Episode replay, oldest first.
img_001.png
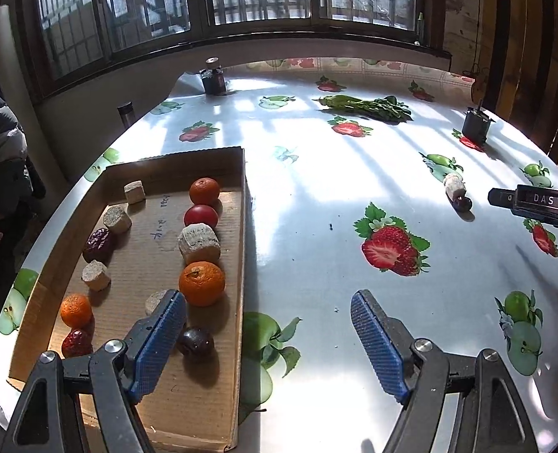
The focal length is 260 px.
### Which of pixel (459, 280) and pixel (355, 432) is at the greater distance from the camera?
Pixel (459, 280)

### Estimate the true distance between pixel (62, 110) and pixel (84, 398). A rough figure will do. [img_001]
191 cm

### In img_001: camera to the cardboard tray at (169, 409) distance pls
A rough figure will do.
13 cm

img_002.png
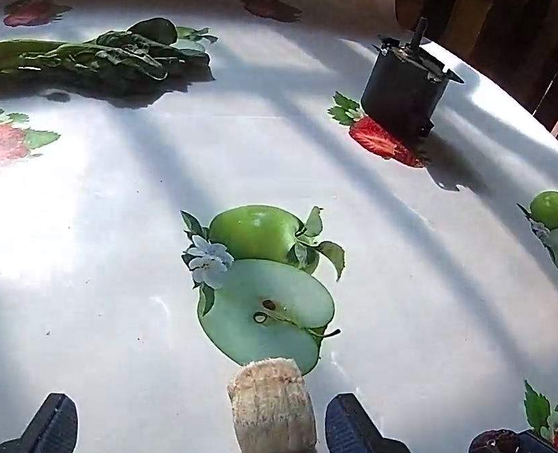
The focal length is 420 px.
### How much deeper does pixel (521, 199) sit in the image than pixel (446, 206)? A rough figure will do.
5 cm

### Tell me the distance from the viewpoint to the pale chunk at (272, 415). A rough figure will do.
11 cm

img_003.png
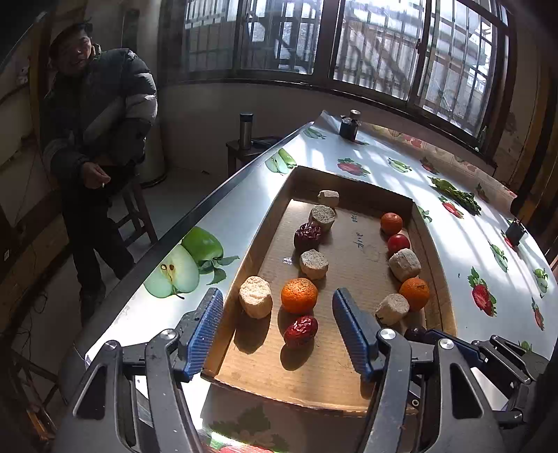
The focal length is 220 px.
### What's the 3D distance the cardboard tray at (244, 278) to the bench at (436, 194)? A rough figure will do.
50 cm

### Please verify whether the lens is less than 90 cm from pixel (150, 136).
No

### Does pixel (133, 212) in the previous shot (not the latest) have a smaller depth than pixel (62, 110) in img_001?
Yes

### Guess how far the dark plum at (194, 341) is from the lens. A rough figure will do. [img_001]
15 cm

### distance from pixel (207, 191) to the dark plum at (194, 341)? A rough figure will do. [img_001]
16 cm

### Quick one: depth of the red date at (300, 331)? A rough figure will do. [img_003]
15 cm

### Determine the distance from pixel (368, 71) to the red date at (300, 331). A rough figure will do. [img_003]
154 cm

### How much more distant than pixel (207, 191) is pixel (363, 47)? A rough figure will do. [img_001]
75 cm

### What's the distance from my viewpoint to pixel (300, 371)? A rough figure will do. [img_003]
14 cm

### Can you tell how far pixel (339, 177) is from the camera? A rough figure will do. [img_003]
31 cm

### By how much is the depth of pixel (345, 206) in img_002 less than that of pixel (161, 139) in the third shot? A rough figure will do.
143 cm

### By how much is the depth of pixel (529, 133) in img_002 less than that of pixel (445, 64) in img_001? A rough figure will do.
66 cm

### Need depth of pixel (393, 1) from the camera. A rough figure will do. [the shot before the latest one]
52 cm

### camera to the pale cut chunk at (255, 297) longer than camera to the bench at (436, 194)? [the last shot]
No

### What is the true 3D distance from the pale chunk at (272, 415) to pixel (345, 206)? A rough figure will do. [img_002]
14 cm

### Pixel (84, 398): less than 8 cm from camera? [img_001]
No

